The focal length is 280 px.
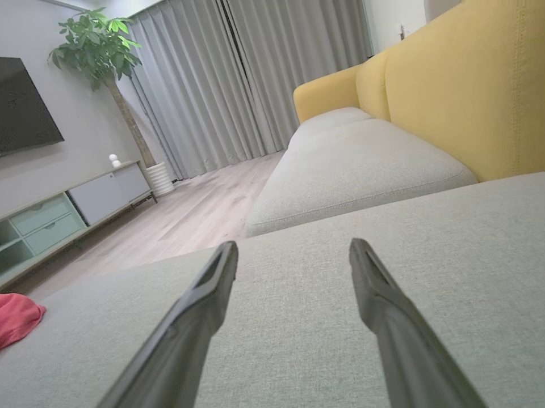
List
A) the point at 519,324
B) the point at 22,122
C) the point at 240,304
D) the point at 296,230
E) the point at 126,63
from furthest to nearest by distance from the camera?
1. the point at 126,63
2. the point at 22,122
3. the point at 296,230
4. the point at 240,304
5. the point at 519,324

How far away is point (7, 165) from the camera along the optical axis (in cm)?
218.7

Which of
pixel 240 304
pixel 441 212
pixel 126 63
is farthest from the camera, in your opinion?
pixel 126 63

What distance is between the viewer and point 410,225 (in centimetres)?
36.0

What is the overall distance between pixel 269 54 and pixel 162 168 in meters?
1.850

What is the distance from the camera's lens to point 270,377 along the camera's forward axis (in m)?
0.217

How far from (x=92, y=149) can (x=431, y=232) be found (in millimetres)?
3366

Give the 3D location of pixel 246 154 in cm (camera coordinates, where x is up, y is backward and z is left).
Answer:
(66.2, -390.7, 34.6)

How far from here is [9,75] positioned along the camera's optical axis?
7.485 feet

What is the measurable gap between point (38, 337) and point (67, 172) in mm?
2736

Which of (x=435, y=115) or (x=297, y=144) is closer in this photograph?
(x=435, y=115)

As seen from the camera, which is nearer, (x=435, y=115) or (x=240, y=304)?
(x=240, y=304)

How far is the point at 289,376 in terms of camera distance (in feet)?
0.697

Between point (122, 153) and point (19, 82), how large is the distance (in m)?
1.117

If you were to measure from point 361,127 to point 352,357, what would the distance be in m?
1.211

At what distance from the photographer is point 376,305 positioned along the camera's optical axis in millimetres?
78

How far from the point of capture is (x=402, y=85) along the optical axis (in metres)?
1.164

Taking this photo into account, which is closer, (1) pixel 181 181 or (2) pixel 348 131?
(2) pixel 348 131

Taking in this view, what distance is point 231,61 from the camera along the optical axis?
3539 millimetres

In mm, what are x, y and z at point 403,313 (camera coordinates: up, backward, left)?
(-30, -71, -35)

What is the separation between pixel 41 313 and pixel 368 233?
0.573 m

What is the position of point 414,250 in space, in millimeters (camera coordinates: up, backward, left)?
(-53, -303, -160)

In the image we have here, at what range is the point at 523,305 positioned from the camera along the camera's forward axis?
0.199m
